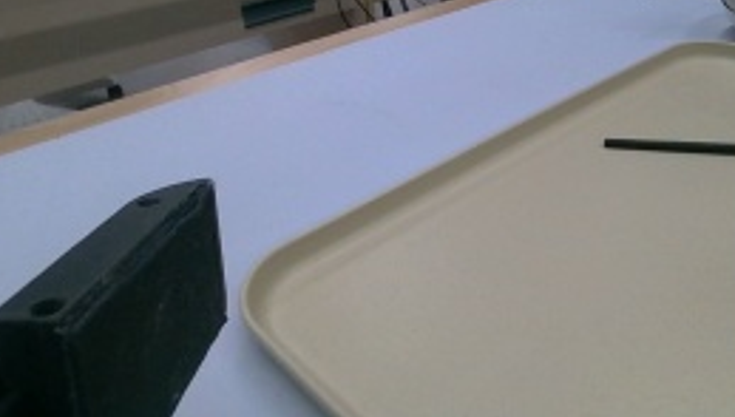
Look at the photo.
What distance separates point (41, 100) from the camera?
(a) 1334mm
(b) 2626mm
(c) 677mm
a

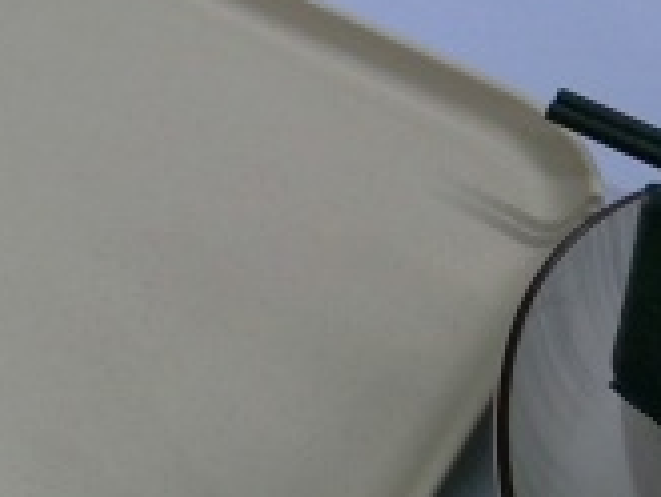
What distance separates point (150, 470) from the camera?
(a) 149mm
(b) 324mm
a

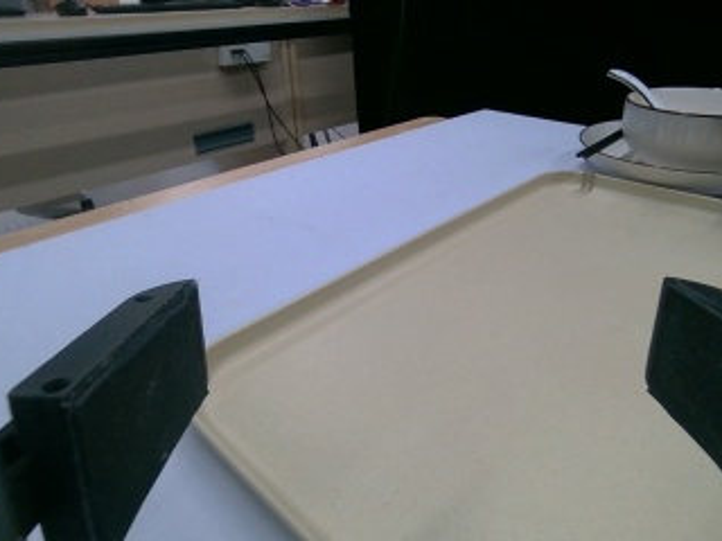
What distance separates point (395, 336) from the camera?
(a) 451mm
(b) 251mm
b

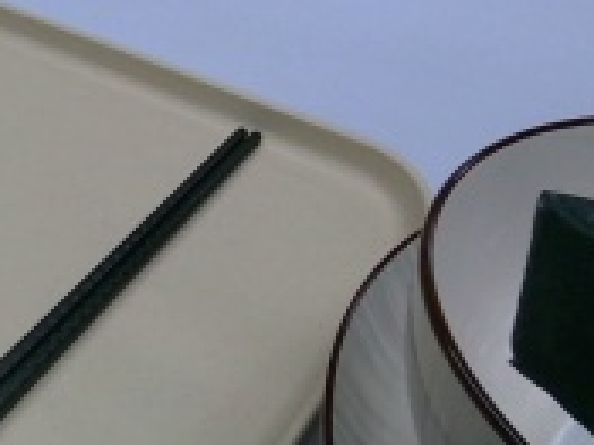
What distance separates point (154, 144) from the camera?
(a) 442mm
(b) 259mm
b

